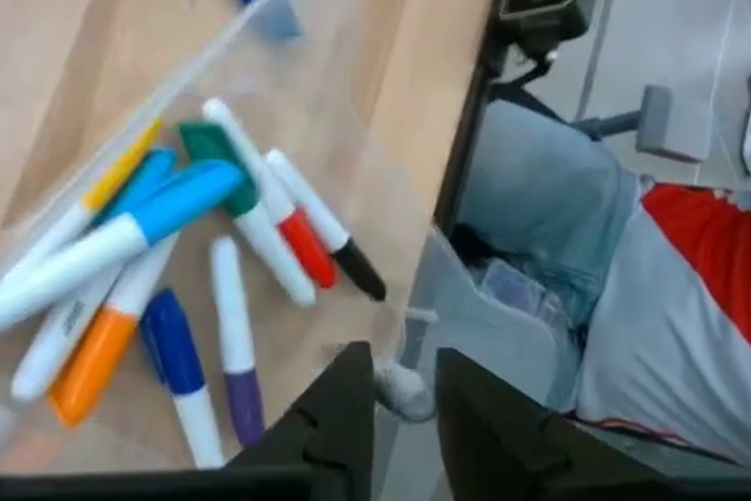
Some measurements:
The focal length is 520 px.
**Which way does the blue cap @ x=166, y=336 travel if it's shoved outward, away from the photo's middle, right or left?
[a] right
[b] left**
[b]

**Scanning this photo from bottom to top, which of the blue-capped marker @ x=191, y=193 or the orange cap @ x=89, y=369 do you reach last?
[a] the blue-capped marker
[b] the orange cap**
[a]

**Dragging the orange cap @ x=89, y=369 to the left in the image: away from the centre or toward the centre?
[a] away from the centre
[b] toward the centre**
[a]

